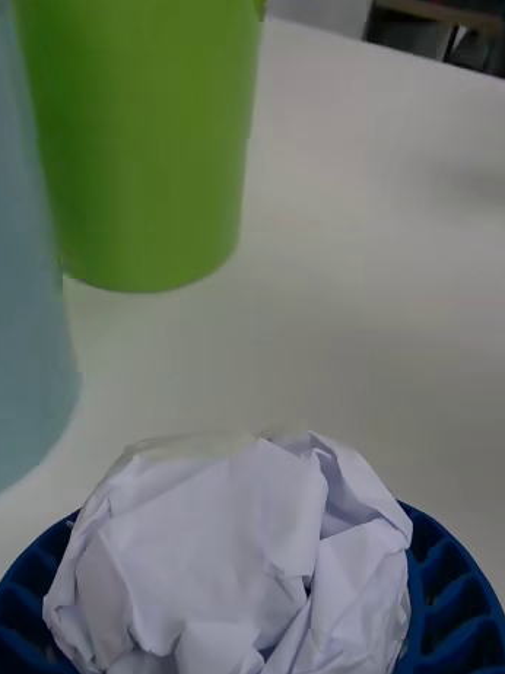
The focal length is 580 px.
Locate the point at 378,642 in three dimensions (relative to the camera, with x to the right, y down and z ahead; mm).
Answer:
(19, 46, 87)

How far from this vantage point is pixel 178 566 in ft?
0.295

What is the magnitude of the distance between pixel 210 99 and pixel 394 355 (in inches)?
7.74

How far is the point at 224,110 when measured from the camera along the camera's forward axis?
33.0cm

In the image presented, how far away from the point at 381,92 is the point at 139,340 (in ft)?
1.488

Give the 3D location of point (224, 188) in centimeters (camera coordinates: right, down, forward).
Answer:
(-1.9, -9.7, 37.5)

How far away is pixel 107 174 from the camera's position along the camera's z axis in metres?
0.329

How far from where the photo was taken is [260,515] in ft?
0.311

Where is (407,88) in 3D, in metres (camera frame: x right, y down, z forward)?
(0.182, -0.291, 0.665)

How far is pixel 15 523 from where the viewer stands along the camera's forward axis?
0.287 metres

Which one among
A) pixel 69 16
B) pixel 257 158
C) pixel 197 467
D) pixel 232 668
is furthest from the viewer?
pixel 257 158

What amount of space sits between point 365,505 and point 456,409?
0.271 meters

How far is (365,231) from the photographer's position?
47.3cm

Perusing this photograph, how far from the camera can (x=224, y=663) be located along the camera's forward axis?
8.1 cm

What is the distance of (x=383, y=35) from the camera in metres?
1.391

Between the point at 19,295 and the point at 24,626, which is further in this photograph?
the point at 19,295

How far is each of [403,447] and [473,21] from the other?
1.254 meters

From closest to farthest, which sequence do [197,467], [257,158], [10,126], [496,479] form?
[197,467]
[10,126]
[496,479]
[257,158]

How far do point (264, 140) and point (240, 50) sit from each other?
9.75 inches

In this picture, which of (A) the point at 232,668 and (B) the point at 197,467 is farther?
(B) the point at 197,467

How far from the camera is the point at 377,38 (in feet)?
4.505

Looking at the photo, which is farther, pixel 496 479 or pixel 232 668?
pixel 496 479

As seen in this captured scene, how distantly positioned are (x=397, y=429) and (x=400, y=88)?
0.481m
